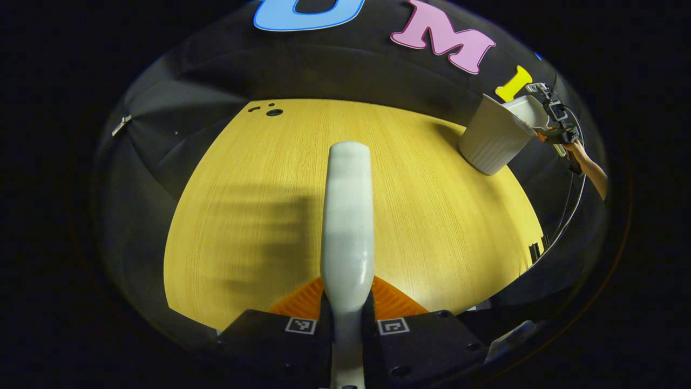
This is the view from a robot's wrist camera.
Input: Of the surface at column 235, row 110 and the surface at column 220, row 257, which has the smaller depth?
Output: surface at column 220, row 257
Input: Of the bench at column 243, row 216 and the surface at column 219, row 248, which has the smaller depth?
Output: surface at column 219, row 248
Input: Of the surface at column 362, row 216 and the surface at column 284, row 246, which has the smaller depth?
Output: surface at column 362, row 216
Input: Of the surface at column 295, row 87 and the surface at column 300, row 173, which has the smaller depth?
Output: surface at column 300, row 173
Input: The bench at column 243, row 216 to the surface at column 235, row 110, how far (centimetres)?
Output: 56.2
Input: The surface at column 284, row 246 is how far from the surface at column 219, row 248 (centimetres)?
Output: 11.1
